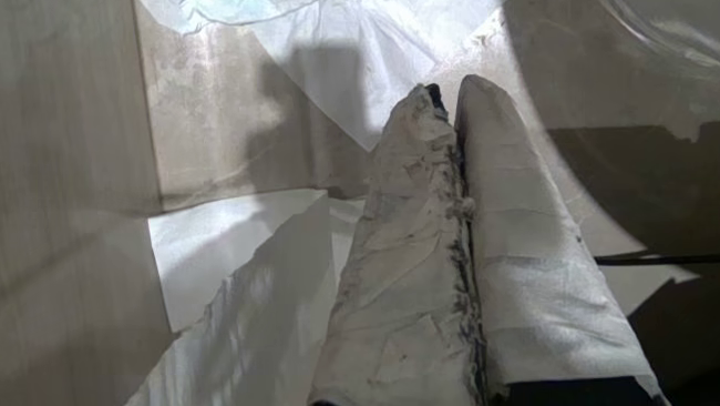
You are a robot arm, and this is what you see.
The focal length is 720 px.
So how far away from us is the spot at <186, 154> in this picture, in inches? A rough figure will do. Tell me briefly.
Relative to the camera, the spot at <186, 154> sits at a depth of 24 inches.
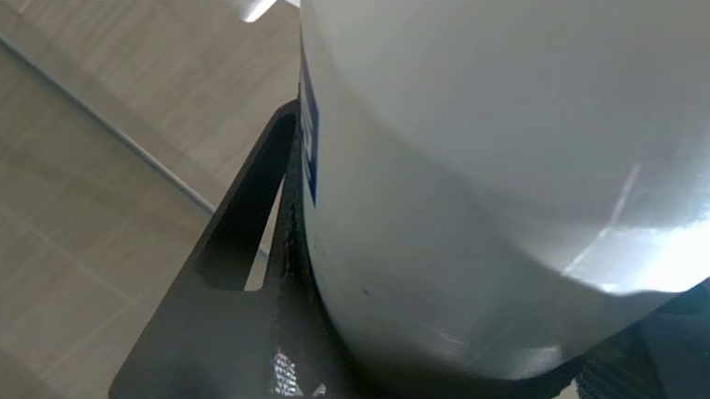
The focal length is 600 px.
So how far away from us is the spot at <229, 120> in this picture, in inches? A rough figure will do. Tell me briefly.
Relative to the camera, the spot at <229, 120> sits at a depth of 25 inches.
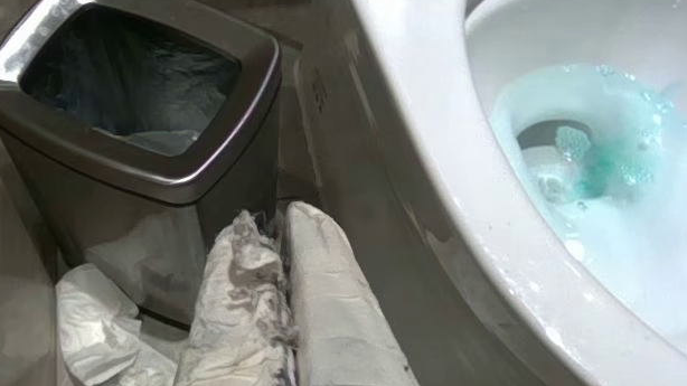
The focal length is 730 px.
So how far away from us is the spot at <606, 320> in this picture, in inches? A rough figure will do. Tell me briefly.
Relative to the camera, the spot at <606, 320> sits at a depth of 15 inches.
